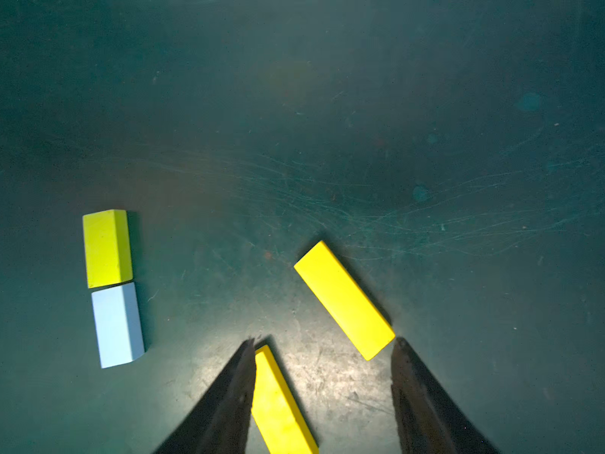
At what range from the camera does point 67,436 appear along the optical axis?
245 millimetres

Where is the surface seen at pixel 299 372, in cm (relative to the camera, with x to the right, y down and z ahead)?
(-0.2, 11.5, 22.2)

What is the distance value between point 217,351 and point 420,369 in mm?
197

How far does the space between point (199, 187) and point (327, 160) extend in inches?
4.72

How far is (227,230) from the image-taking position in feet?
0.77

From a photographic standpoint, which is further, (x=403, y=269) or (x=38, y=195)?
(x=38, y=195)

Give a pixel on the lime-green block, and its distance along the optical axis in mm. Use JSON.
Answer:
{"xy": [107, 247], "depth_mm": 232}

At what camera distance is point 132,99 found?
251 millimetres

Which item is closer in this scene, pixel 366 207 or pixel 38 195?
pixel 366 207

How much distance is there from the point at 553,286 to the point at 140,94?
0.40 metres

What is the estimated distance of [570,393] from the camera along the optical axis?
19.3 cm

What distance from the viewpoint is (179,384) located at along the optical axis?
23.4cm

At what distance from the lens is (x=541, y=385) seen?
196 millimetres

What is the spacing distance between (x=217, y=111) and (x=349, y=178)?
0.446ft

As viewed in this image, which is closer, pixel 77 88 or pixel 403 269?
pixel 403 269

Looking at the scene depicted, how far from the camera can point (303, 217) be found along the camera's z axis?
0.740 feet

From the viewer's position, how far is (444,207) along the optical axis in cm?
21.0

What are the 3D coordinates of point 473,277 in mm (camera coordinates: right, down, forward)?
(143, 39, 205)
